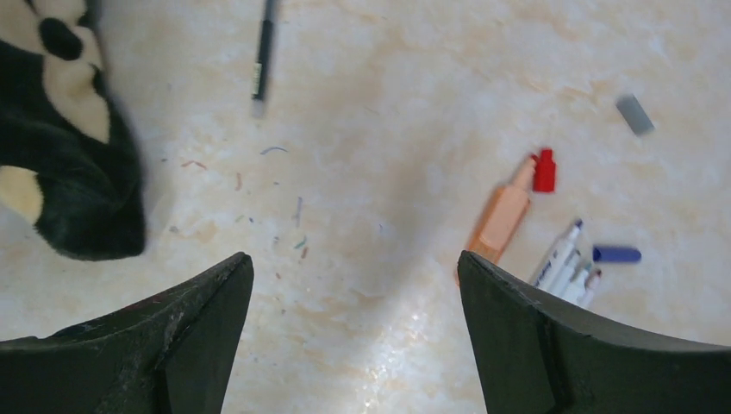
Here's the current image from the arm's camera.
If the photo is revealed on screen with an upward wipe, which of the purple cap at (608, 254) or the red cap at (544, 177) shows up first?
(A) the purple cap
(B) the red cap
(A) the purple cap
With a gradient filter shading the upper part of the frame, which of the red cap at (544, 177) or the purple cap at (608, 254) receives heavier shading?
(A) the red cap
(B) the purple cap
(A) the red cap
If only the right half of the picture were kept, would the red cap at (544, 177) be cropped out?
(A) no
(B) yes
(A) no
